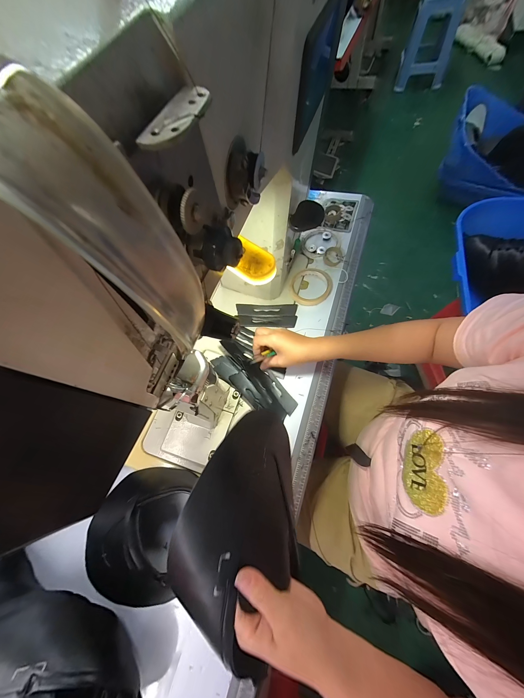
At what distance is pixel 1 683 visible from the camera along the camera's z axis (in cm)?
25.9

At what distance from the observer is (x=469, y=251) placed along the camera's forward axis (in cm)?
66.3

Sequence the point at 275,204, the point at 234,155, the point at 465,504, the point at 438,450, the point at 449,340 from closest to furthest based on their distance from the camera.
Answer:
the point at 234,155 → the point at 465,504 → the point at 438,450 → the point at 275,204 → the point at 449,340

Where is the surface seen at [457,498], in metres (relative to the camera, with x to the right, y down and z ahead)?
(0.178, 0.136, 0.214)

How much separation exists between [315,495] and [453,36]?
271.7 centimetres

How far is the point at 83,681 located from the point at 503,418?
20.70 inches

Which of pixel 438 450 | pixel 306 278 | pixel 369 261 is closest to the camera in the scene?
pixel 438 450

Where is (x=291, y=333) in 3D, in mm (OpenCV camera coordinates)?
(53, -28, 432)

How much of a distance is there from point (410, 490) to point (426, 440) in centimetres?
5.5

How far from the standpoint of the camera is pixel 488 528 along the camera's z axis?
187 millimetres

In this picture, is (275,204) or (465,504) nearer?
(465,504)

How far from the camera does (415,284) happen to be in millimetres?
1280

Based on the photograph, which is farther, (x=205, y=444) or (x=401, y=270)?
(x=401, y=270)

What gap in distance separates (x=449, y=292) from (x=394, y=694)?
1445mm

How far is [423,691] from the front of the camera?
0.245m

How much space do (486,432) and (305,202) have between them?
0.340 m

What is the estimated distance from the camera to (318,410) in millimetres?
441

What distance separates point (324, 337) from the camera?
0.423 metres

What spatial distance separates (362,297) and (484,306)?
1.071 meters

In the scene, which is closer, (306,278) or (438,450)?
(438,450)

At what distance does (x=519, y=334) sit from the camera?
0.254 m

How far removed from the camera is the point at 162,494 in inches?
13.28

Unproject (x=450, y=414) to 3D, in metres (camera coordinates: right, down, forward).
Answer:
(0.195, 0.068, 0.244)
